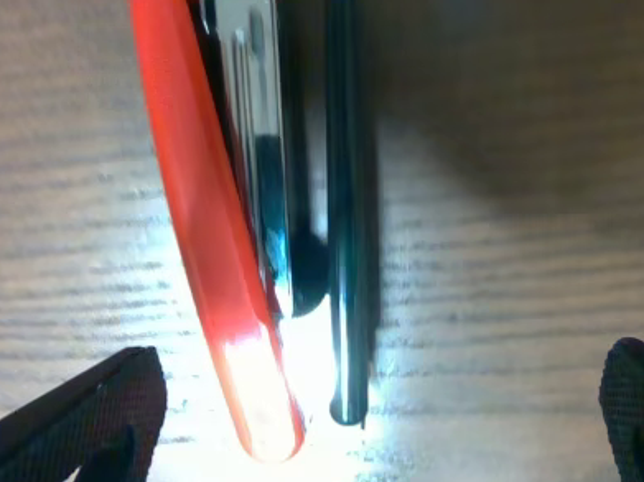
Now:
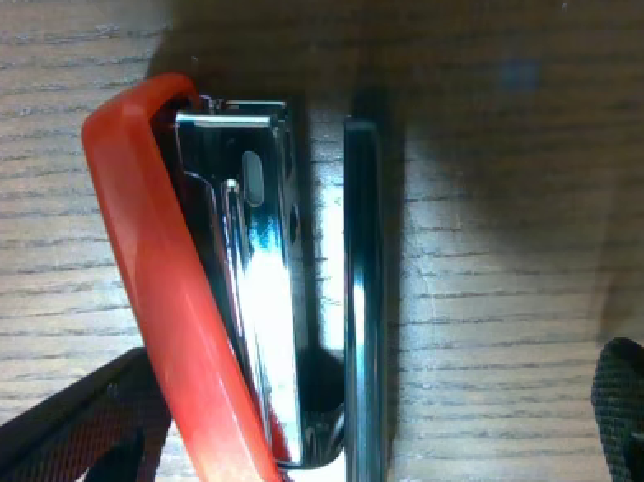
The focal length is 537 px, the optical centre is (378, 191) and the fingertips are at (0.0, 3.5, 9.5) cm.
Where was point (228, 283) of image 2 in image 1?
[234, 124]
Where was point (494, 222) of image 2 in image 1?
[454, 104]
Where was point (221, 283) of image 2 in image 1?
[229, 123]
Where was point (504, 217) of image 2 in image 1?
[462, 99]
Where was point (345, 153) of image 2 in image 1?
[324, 8]
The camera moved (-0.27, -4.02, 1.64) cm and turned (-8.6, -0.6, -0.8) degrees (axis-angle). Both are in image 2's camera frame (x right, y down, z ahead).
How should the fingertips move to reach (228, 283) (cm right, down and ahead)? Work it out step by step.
In image 1: (234, 124)
Lens distortion: small
With the camera's turn undone = (234, 124) rotated by (8.6, 0.6, 0.8) degrees = (237, 38)
Shift in y = 38 - 283 = -245 px
Pixels from centre = 38 - 191 = -153 px
Depth = (focal length * move down - pixels from centre * move ahead) / shift = (537 * (-4.02) - (-153) * 1.64) / (-245) = (-2158.74 - (-250.92)) / (-245) = -1907.82 / (-245) = 7.8 cm
Right of the camera = (x - centre x) * depth / focal length = (228 - 378) * 7.8 / 537 = -2.2 cm
Down from the camera = (y - centre y) * depth / focal length = (283 - 191) * 7.8 / 537 = 1.3 cm
From the fingertips = (right, down, depth) - fingertips = (-2.2, 1.3, 7.8) - (0.0, 3.5, 9.5) = (-2.2, -2.2, -1.7) cm
Between the fingers? no
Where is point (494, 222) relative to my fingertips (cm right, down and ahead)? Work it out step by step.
In image 1: (454, 104)
Lens distortion: small
With the camera's turn undone = (454, 104) rotated by (8.6, 0.6, 0.8) degrees = (464, 20)
Shift in y = 20 - 222 = -202 px
Pixels from centre = 20 - 191 = -171 px
Depth = (focal length * move down - pixels from centre * move ahead) / shift = (537 * (-4.02) - (-171) * 1.64) / (-202) = (-2158.74 - (-280.44)) / (-202) = -1878.3 / (-202) = 9.3 cm
Right of the camera = (x - centre x) * depth / focal length = (494 - 378) * 9.3 / 537 = 2.0 cm
Down from the camera = (y - centre y) * depth / focal length = (222 - 191) * 9.3 / 537 = 0.5 cm
From the fingertips = (right, down, depth) - fingertips = (2.0, 0.5, 9.3) - (0.0, 3.5, 9.5) = (2.0, -3.0, -0.2) cm
Between the fingers? no
